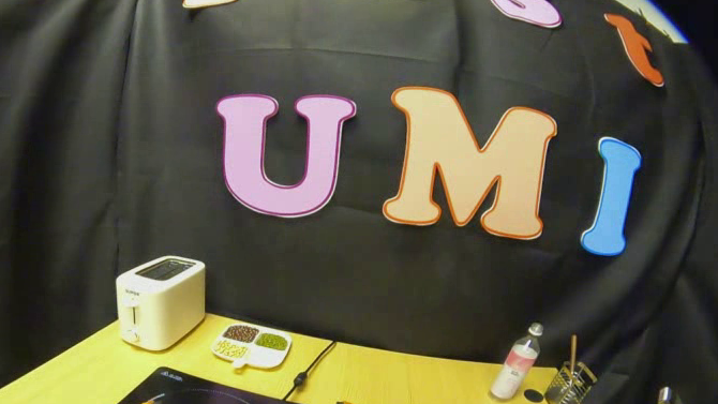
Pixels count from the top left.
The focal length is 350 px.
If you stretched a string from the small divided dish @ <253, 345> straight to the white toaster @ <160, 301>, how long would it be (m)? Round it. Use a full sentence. The vector from the small divided dish @ <253, 345> to the white toaster @ <160, 301> has a length of 0.22 m.
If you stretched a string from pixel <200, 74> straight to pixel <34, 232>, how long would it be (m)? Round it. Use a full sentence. The vector from pixel <200, 74> to pixel <34, 232> has a length of 0.57 m.
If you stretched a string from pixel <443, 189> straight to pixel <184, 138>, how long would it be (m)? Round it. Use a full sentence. The vector from pixel <443, 189> to pixel <184, 138> has a length of 0.57 m.
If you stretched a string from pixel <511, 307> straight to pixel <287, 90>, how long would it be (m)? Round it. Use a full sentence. The vector from pixel <511, 307> to pixel <287, 90> has a length of 0.71 m.
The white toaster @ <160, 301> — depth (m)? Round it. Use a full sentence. From the viewpoint of this photo, the white toaster @ <160, 301> is 0.51 m away.
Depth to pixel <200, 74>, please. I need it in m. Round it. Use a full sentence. In this image, the depth of pixel <200, 74> is roughly 0.69 m.
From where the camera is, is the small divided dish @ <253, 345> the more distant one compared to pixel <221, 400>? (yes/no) Yes
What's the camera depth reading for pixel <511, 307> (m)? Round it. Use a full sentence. Looking through the camera, pixel <511, 307> is about 0.69 m away.
